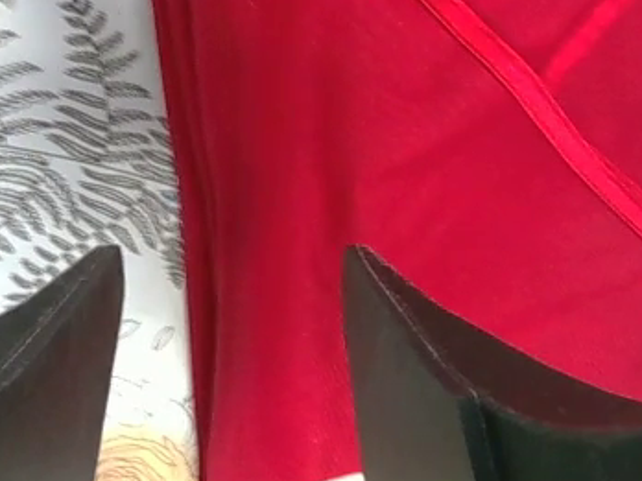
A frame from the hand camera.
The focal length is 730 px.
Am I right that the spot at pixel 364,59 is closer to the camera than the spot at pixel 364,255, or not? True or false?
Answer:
false
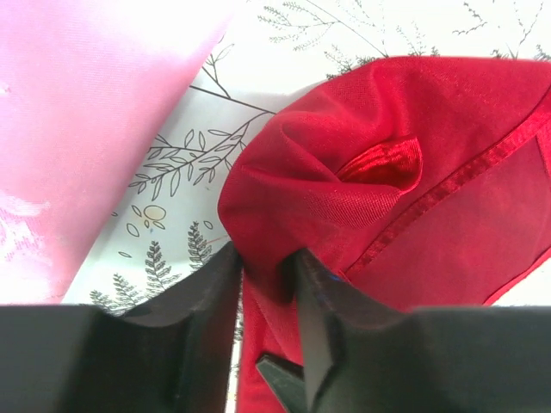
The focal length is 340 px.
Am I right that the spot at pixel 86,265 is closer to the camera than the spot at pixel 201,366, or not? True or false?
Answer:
false
